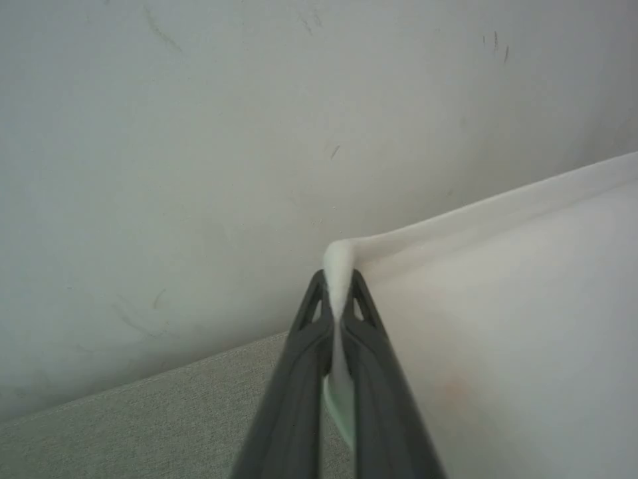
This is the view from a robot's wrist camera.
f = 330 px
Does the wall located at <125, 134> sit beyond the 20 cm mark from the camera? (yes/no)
Yes

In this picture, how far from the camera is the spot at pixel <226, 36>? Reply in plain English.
Approximately 22.5 cm.

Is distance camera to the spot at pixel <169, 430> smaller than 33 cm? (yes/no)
Yes

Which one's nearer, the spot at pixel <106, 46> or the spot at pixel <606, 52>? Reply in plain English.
The spot at pixel <106, 46> is closer to the camera.

